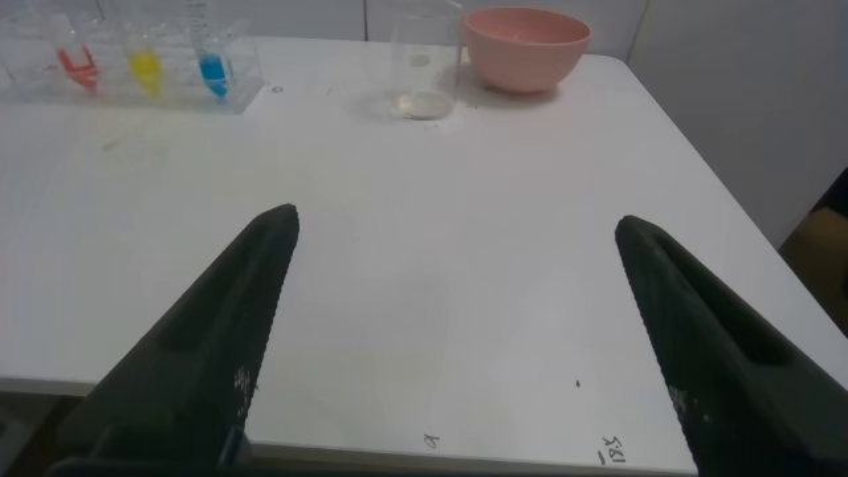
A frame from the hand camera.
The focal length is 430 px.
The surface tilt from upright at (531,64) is 19°.
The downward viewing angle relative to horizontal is 42°.
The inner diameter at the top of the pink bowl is 0.14 m.
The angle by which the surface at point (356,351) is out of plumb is 90°.
